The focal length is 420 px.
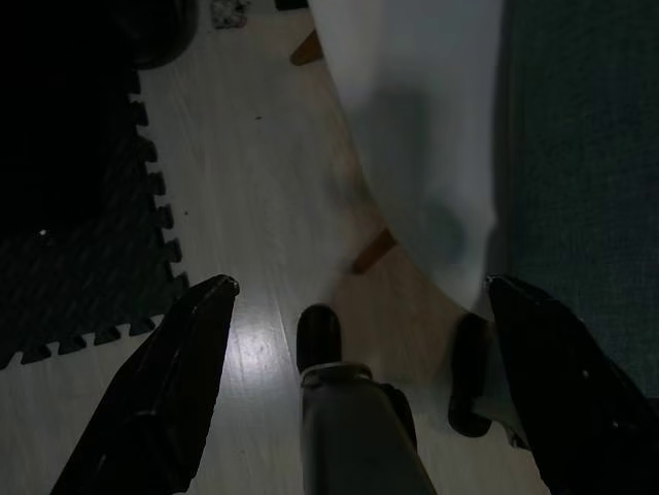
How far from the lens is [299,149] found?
2.110 ft

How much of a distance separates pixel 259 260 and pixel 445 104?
0.429 metres

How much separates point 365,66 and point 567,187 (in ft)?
0.462

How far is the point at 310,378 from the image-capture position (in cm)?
48.2

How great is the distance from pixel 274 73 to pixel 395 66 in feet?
1.462

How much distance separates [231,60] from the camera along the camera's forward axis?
645 mm

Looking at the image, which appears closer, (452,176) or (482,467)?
(452,176)

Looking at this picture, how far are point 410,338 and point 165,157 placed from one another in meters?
0.453

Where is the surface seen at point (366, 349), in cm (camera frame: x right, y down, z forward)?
(4.9, 15.3, 62.5)

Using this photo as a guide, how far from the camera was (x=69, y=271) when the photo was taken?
581 mm

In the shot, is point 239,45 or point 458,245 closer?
point 458,245

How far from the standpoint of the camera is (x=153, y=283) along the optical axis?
594mm

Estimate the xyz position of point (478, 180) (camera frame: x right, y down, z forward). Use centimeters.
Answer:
(8.1, -3.6, 23.4)

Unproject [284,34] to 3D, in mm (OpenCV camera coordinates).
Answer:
(-75, -328, 654)

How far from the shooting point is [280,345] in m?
0.617

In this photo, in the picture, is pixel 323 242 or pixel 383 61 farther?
pixel 323 242

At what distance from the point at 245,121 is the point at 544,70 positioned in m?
0.524

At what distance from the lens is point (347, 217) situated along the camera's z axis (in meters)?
0.643

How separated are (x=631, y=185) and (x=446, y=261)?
0.108 metres

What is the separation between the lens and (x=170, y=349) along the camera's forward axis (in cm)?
7.8

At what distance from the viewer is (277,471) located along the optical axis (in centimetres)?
59.9
